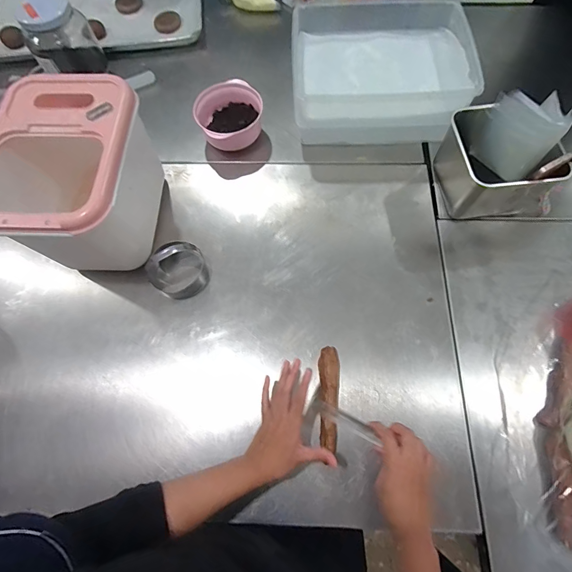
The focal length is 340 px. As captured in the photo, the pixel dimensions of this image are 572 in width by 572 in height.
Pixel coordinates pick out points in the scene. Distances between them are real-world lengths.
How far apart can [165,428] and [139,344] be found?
0.506 feet

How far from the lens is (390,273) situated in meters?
0.645

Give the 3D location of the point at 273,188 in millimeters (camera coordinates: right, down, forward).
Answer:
(-27, -208, 721)

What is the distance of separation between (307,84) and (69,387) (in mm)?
743

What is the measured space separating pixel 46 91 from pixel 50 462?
585 mm

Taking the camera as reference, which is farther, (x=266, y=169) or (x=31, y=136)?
(x=266, y=169)

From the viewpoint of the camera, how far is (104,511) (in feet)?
1.208

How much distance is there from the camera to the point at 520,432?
0.533m

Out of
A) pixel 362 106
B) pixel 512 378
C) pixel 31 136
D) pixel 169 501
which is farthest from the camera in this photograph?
pixel 362 106

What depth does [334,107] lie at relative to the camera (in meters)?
0.678

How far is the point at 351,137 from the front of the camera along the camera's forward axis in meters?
0.739

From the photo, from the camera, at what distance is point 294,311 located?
624 millimetres

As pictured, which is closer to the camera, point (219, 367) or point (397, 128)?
point (219, 367)

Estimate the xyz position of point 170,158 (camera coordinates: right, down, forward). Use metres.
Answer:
(-0.257, -0.284, 0.754)

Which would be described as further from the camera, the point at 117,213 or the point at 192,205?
the point at 192,205

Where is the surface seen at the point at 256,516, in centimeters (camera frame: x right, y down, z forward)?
(-4.4, 34.6, 51.1)

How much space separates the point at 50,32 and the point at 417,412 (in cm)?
105.1

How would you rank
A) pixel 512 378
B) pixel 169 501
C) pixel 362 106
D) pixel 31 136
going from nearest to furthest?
pixel 169 501 → pixel 31 136 → pixel 512 378 → pixel 362 106

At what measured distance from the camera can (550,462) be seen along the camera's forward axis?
0.500 meters

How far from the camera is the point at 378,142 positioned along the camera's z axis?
0.746 m

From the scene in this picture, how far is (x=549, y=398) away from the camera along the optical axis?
0.545m

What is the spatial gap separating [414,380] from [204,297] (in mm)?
403

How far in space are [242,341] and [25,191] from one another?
43.5 cm
